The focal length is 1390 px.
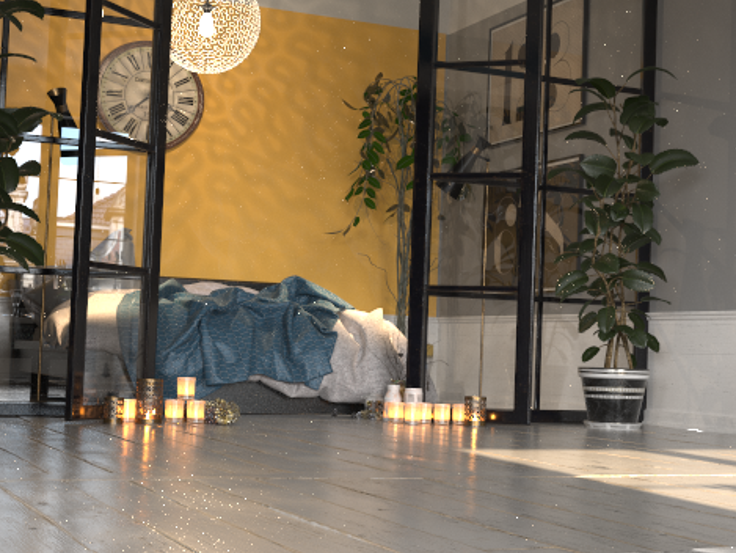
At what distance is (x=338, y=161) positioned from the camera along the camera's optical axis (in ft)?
31.5

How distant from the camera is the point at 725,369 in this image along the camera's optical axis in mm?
6724

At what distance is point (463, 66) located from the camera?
6.84m

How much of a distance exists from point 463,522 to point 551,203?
15.0 ft

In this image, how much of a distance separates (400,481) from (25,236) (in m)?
2.60

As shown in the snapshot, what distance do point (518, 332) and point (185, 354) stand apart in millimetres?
1614

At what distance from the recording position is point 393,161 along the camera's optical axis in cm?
938

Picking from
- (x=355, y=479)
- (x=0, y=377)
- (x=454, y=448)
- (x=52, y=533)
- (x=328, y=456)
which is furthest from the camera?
(x=0, y=377)

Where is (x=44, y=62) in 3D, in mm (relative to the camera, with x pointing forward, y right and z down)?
(6236, -1418, -944)

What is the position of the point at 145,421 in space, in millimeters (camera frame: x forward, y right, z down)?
(5877, -925, 605)

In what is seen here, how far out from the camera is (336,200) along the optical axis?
9.59 meters

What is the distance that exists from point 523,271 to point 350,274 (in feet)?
10.1

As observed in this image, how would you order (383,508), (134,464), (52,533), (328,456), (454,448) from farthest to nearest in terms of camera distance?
1. (454,448)
2. (328,456)
3. (134,464)
4. (383,508)
5. (52,533)

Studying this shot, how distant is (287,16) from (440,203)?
10.3 feet

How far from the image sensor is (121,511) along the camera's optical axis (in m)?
2.83

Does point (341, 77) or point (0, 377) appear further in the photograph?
point (341, 77)

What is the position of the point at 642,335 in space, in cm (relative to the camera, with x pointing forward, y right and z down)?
(670, 134, 29)

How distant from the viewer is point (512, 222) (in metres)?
6.70

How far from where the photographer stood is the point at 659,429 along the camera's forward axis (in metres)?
6.78

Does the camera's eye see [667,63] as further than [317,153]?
No

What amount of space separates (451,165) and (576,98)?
0.90 m

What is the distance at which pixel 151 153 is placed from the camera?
6324 millimetres

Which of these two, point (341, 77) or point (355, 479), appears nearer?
point (355, 479)
